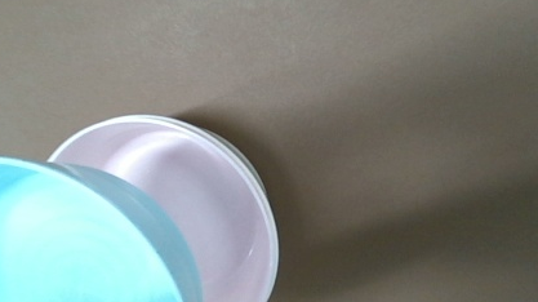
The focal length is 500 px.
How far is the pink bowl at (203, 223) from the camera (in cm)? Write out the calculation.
Real size ≈ 11.3 cm
Opposite edges: (111, 118), (271, 290)
Size in pixels = √((271 - 111)² + (290 - 118)²) = 235 px
Distance = focal length × real size / size in pixels = 500 × 11.3 / 235 = 24.0 cm
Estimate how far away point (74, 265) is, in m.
0.188
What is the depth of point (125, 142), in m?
0.257
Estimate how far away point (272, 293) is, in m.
0.268
